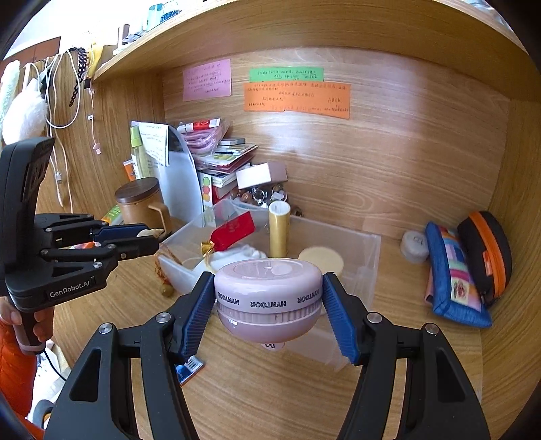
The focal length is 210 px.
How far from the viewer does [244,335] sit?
94 millimetres

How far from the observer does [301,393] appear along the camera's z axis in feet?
0.531

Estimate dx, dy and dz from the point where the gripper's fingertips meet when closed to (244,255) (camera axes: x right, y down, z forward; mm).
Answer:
(-30, 2, 134)

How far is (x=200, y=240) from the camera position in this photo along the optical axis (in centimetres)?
31.7

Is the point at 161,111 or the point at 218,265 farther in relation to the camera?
the point at 161,111

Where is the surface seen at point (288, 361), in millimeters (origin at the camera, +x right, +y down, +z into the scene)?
(24, 152, 196)

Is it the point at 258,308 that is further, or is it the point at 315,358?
the point at 315,358

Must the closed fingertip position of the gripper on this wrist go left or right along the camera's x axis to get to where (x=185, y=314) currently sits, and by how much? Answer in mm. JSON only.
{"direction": "left", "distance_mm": 35}

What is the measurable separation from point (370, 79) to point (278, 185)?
27.2 centimetres

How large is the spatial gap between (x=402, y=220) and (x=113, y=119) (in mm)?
664

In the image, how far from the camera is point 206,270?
24.6cm

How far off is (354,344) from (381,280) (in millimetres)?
272

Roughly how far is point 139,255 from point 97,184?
369 millimetres

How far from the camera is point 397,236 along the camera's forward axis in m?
0.363

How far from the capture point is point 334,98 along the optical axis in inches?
11.77

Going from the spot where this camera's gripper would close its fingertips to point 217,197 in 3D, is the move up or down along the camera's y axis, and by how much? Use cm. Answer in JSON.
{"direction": "up", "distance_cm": 8.8}

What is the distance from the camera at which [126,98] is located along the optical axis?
349mm

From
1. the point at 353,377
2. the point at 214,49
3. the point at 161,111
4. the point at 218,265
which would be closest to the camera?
the point at 353,377

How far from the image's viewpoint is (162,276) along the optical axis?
10.17 inches

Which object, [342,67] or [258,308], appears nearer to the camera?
[258,308]

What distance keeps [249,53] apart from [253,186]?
0.902 feet

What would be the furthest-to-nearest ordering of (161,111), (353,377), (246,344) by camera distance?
(161,111) > (246,344) > (353,377)

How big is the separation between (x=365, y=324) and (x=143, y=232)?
19.5 centimetres

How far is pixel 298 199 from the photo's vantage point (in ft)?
1.422

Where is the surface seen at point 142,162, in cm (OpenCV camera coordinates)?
(-26.7, -13.2, 37.5)

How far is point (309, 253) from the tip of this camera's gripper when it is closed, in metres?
0.123

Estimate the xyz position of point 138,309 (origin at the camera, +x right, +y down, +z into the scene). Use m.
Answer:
(-0.186, 0.122, 0.243)
